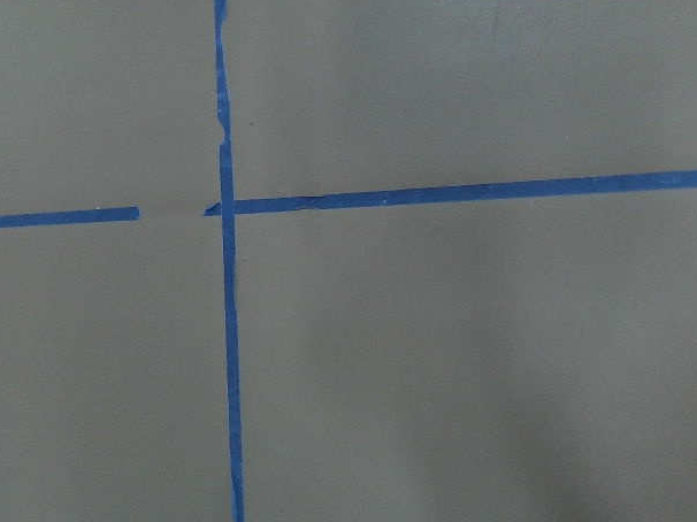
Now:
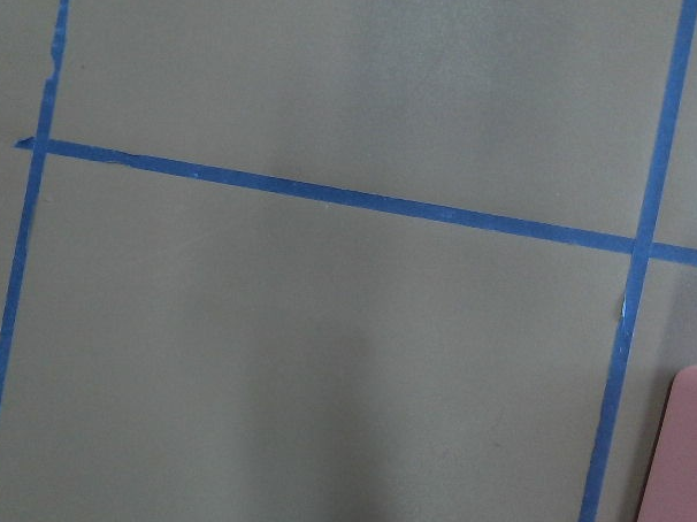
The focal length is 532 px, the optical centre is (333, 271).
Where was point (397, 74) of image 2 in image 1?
[579, 45]
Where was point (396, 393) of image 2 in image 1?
[654, 383]
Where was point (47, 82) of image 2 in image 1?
[221, 147]
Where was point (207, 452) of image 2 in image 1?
[457, 477]
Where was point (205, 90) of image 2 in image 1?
[375, 115]
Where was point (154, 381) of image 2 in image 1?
[386, 414]
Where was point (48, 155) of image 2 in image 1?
[237, 216]
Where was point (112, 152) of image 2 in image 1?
[296, 199]
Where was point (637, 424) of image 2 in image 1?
out of view
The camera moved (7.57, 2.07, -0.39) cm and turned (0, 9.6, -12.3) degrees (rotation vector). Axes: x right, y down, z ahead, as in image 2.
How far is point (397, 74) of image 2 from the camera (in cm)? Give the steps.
In image 1: (579, 45)
Lens distortion: small
With the camera's turn undone = (579, 45) rotated by (0, -9.6, 12.3) degrees = (517, 105)
Disparity in x = 517 - 397 = 120 px
Pixels from centre = 517 - 333 = 184 px
Depth = (focal length * move right - pixels from centre * move ahead) / disparity = (532 * 7.57 - 184 * (-0.39)) / 120 = (4027.24 - (-71.76)) / 120 = 4099 / 120 = 34.2 cm
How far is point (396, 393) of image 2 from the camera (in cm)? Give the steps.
In image 1: (654, 383)
Lens distortion: small
With the camera's turn undone = (654, 383) rotated by (0, -9.6, 12.3) degrees = (515, 426)
Disparity in x = 515 - 396 = 119 px
Pixels from centre = 515 - 333 = 182 px
Depth = (focal length * move right - pixels from centre * move ahead) / disparity = (532 * 7.57 - 182 * (-0.39)) / 119 = (4027.24 - (-70.98)) / 119 = 4098.22 / 119 = 34.4 cm
